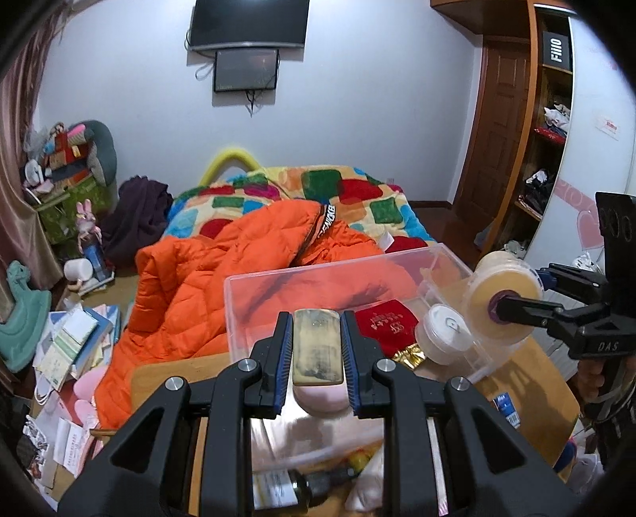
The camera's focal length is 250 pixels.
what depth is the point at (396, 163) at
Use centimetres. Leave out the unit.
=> 196.4
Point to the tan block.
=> (317, 347)
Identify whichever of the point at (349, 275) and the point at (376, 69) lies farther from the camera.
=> point at (376, 69)
